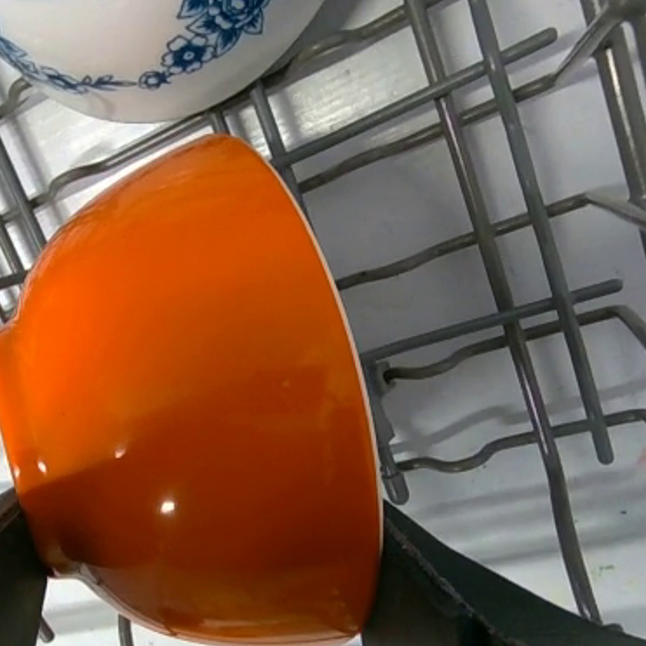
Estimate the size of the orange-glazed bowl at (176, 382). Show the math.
True span ≈ 8.8 cm
Edge pixels: (125, 179), (242, 645)
Span in the image = √((242 - 125)² + (645 - 179)²) = 480 px
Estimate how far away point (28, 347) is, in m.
0.122
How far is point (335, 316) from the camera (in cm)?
10.5
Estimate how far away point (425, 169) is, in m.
0.182
